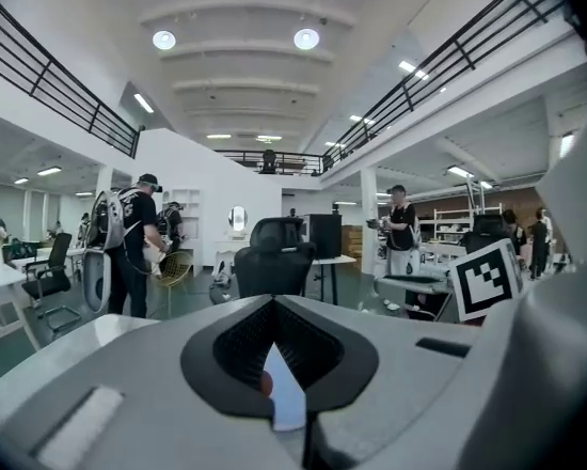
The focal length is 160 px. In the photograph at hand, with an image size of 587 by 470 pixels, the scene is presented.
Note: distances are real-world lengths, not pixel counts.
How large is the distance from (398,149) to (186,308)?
13.518 ft

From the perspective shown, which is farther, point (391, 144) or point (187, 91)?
point (187, 91)

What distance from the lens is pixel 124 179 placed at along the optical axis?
8.894ft

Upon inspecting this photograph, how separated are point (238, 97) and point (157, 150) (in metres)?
3.619

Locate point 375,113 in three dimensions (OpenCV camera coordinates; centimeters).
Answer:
(203.4, -279.3, 304.1)

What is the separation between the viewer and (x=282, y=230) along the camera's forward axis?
2.759ft

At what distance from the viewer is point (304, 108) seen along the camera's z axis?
525.4 centimetres

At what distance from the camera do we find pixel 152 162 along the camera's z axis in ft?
8.927

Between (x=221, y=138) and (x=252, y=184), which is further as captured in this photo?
(x=221, y=138)

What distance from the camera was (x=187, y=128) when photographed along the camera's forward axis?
4.967m

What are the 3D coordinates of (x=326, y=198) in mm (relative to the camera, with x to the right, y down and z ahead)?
(1252, -1382, 5988)

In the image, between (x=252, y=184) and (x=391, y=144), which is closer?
(x=391, y=144)

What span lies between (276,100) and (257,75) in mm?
1290

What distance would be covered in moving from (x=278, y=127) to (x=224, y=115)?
2399mm

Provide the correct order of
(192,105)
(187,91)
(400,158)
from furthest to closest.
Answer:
(192,105)
(187,91)
(400,158)

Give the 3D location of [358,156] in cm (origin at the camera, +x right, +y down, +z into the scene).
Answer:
(152.6, -176.4, 335.9)

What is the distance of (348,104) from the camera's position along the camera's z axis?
429.7 centimetres

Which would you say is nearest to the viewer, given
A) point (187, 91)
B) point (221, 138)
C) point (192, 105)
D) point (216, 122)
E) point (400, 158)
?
point (400, 158)

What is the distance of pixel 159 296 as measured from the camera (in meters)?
1.917

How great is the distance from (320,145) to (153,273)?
775.1 centimetres

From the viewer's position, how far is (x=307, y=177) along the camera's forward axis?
17.585 feet

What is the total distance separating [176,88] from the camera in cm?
321.5

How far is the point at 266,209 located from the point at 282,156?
278.1cm
